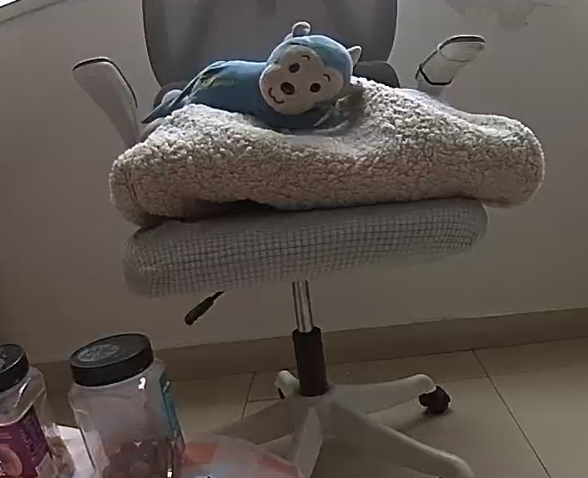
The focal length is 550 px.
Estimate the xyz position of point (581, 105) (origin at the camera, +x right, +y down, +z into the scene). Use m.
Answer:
(0.721, -0.376, 1.266)

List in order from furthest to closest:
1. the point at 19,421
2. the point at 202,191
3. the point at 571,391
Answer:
the point at 571,391, the point at 202,191, the point at 19,421

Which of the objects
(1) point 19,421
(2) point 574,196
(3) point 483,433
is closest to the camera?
(1) point 19,421

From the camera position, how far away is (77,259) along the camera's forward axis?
142.3 cm

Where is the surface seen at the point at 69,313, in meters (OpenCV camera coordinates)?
(-0.646, 0.179, 1.453)

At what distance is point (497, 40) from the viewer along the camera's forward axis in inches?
49.60

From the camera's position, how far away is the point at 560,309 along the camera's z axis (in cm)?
136.8

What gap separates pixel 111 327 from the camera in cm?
145.7

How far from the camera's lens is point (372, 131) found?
2.175 feet

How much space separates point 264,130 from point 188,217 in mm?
137

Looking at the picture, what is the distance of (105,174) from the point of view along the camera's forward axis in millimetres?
1381

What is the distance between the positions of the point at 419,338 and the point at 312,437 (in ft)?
2.021

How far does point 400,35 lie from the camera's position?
128.2cm

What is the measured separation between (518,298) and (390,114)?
91.7 cm

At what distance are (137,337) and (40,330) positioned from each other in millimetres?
1068

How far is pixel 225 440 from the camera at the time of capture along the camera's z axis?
0.650 m

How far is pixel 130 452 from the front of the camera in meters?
0.533

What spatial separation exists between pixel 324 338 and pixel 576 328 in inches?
27.63

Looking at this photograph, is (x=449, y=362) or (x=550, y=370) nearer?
(x=550, y=370)

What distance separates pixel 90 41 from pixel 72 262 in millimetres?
581

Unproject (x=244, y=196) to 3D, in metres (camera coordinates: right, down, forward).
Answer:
(-0.059, -0.050, 0.636)

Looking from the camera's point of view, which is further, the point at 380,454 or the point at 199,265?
the point at 380,454

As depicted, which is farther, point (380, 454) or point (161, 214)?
point (380, 454)
